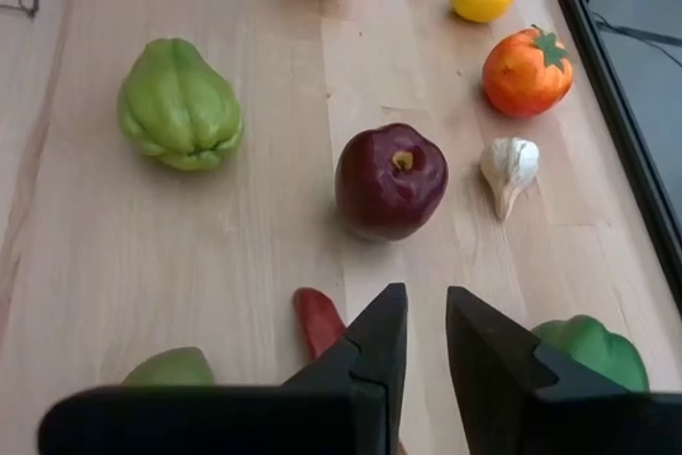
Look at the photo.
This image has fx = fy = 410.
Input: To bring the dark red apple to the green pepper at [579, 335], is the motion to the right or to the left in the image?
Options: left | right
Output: right
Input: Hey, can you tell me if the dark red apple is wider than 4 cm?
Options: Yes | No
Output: Yes
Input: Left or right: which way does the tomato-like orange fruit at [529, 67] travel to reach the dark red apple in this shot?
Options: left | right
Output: left
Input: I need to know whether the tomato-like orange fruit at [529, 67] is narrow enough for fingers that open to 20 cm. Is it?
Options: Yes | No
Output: Yes
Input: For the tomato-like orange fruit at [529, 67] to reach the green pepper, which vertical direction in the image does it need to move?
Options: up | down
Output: down
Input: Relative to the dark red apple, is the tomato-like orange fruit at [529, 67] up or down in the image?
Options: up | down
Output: up
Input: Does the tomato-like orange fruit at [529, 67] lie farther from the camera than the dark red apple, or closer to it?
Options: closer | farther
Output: farther
